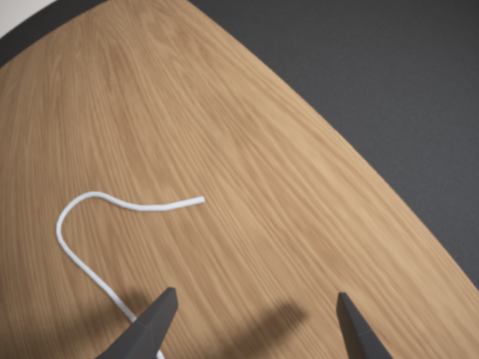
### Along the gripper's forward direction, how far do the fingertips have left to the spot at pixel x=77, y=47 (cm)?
Ignoring sideways offset, the spot at pixel x=77, y=47 is ahead of the fingertips along the gripper's axis by 23.1 centimeters.

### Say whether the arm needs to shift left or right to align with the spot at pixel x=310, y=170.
In this image, the spot at pixel x=310, y=170 sits on the gripper's right.

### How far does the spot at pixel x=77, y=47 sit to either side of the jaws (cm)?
Relative to the jaws, the side-to-side position of the spot at pixel x=77, y=47 is 29.1 centimeters to the left.

